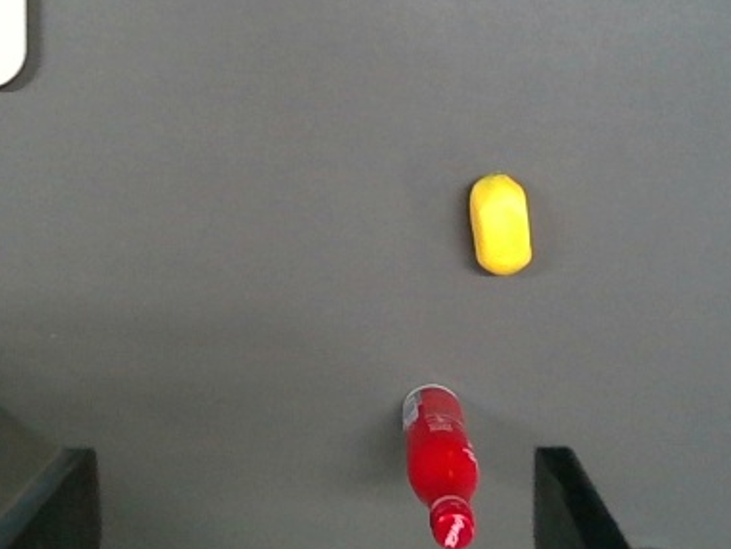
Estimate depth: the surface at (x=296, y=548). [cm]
70.0 centimetres
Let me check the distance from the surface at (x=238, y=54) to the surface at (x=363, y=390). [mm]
309 millimetres
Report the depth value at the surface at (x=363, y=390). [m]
0.666 metres
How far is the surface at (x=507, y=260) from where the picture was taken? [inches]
23.6 inches
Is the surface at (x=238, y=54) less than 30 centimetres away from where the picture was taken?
nope
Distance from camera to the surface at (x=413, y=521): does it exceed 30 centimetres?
yep
